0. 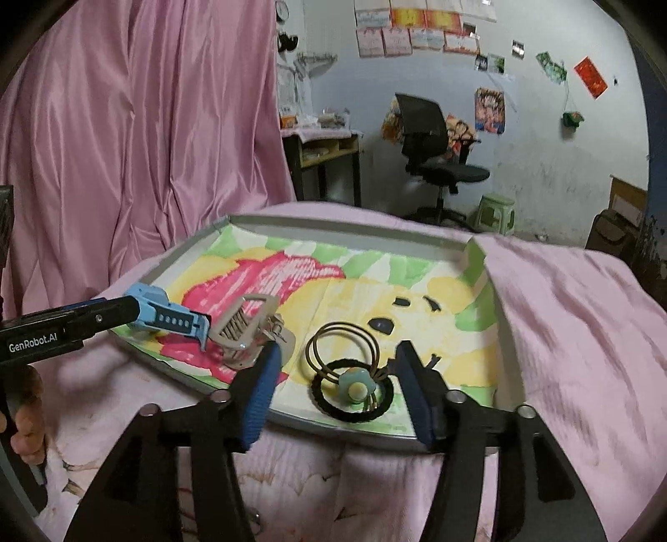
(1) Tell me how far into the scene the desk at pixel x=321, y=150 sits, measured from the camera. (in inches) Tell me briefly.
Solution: Depth: 47.4 in.
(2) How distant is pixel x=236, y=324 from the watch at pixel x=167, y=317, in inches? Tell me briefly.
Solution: roughly 2.5 in
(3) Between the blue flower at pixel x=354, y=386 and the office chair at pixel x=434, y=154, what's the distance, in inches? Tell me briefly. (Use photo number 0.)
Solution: About 72.8 in, straight-line.
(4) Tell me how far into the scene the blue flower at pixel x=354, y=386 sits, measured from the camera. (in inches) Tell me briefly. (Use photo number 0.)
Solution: 5.9 in from the camera.
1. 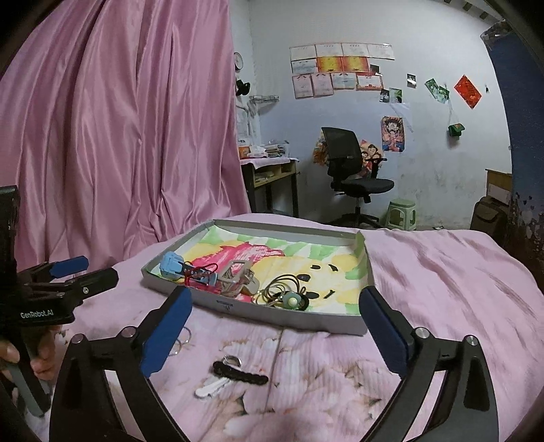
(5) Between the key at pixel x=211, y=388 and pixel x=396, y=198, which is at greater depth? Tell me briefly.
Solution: Pixel x=396, y=198 is further away.
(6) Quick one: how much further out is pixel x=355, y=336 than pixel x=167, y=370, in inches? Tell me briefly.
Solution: Something like 2.2 in.
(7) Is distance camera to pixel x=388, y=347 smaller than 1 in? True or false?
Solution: false
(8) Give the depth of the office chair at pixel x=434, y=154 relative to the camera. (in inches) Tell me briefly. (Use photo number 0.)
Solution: Its depth is about 61.8 in.
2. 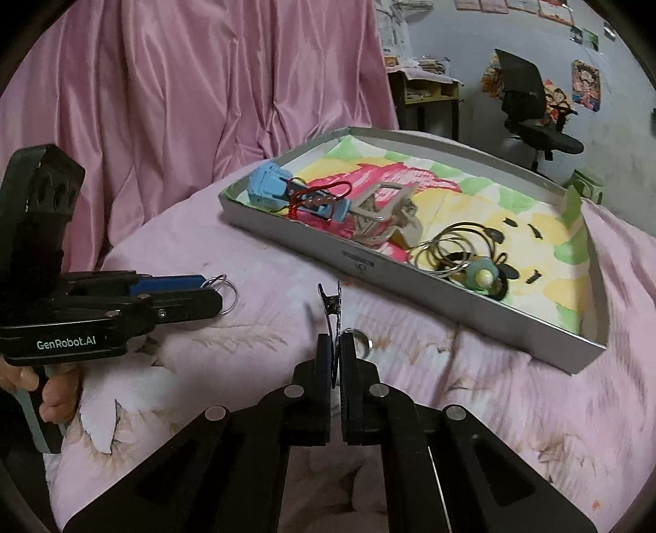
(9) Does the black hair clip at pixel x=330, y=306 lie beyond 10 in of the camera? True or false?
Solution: false
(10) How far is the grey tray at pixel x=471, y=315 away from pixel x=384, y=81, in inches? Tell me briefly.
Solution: I'd say 36.9 in.
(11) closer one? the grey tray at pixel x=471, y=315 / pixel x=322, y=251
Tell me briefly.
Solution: The grey tray at pixel x=471, y=315 is the nearer one.
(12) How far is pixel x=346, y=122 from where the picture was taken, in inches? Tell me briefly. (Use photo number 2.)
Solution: 31.3 in, roughly.
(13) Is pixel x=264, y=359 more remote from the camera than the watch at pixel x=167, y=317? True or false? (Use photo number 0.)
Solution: false
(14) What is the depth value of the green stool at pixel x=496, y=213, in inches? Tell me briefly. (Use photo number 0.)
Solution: 59.6 in from the camera.
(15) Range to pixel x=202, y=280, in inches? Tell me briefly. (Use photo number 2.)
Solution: That's 6.3 in.
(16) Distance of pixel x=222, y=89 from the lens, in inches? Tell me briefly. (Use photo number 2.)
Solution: The depth is 18.0 in.
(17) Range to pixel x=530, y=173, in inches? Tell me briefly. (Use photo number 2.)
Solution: Close to 9.0 in.
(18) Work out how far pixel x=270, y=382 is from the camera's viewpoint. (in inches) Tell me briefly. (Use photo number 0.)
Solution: It's 3.8 in away.
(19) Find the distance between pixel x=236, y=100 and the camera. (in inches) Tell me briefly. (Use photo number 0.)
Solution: Somewhere near 31.0 in.
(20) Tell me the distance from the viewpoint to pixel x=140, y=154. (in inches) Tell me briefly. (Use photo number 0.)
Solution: About 21.6 in from the camera.
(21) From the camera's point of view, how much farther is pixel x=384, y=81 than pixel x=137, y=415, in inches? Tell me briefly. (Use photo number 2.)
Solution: About 23.9 in further away.
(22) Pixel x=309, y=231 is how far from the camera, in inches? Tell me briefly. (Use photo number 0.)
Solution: I'd estimate 13.4 in.
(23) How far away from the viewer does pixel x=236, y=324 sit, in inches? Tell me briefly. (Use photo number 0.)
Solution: That's 7.0 in.
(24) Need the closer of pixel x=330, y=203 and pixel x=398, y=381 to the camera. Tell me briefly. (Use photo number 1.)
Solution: Going with pixel x=398, y=381.
